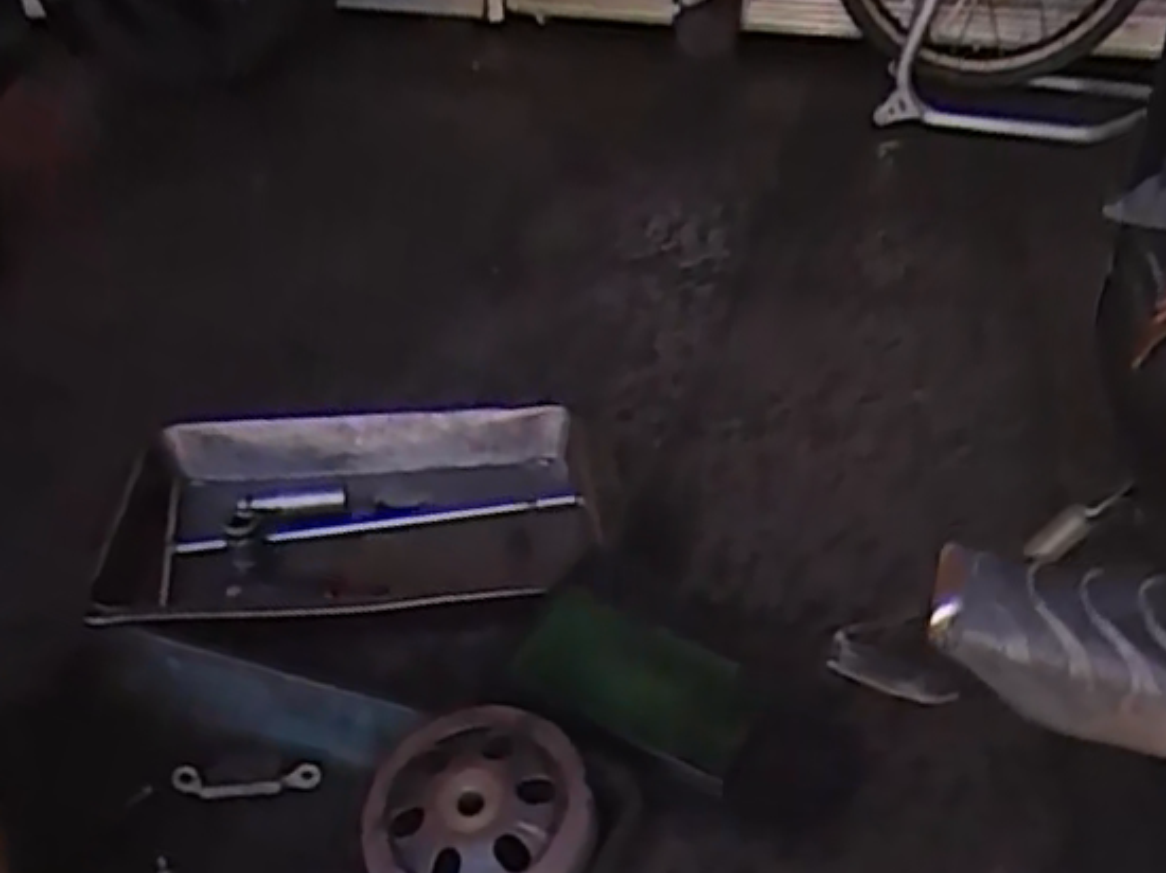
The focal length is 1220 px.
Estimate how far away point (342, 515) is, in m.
0.855
